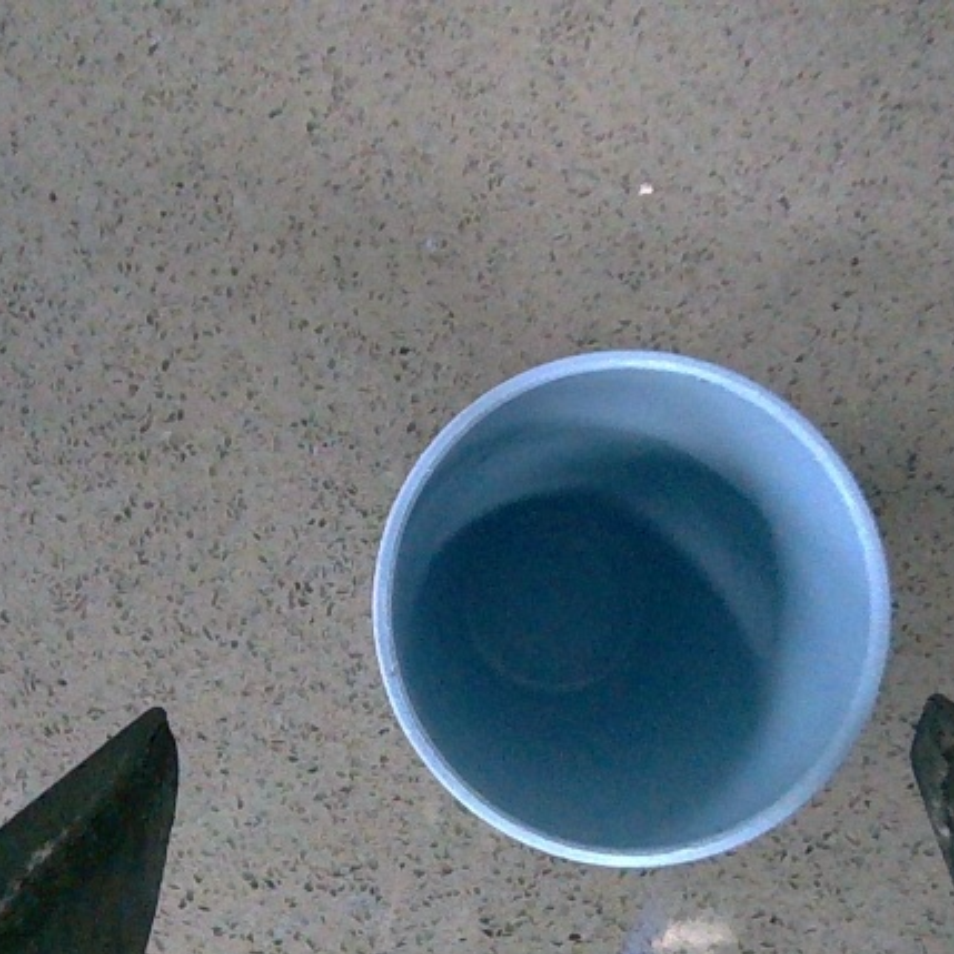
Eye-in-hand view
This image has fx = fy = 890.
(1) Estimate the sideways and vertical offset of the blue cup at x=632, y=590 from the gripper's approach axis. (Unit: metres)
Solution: Right 0.040 m / down 0.060 m
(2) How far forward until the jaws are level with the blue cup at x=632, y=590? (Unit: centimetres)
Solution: 12.3 cm
